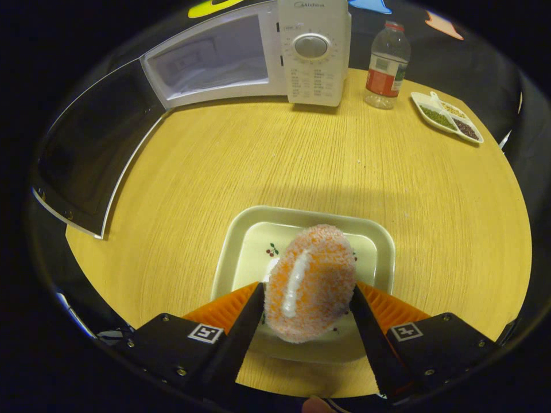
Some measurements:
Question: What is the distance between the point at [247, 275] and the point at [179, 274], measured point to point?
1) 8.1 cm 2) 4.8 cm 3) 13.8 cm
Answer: 1

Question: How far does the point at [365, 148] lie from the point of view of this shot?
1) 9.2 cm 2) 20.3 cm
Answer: 2

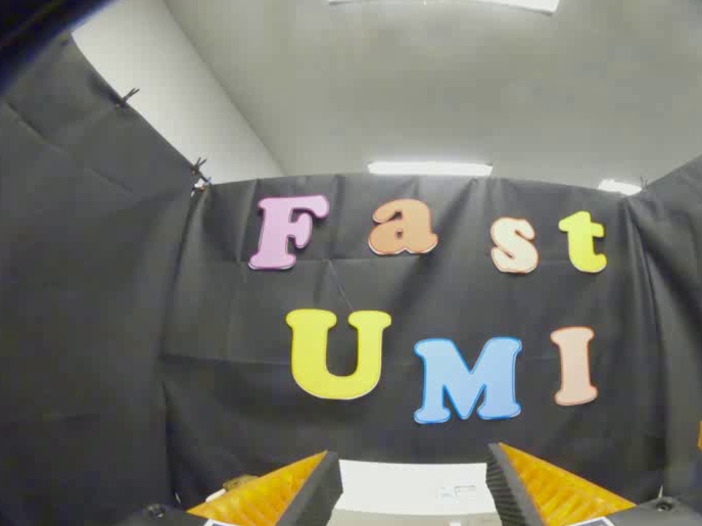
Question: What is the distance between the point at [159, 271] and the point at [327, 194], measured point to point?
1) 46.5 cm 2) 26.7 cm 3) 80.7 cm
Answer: 3

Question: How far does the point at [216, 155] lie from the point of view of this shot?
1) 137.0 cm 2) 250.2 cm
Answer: 2

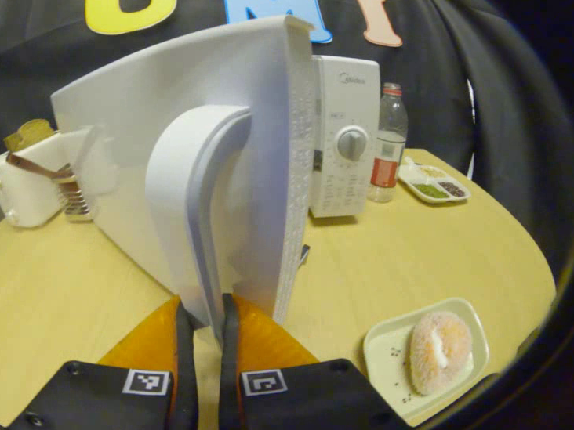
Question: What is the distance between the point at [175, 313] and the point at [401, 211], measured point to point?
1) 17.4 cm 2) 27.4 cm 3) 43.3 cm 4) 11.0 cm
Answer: 3

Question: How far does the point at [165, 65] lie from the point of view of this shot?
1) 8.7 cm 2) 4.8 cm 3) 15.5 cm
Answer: 1

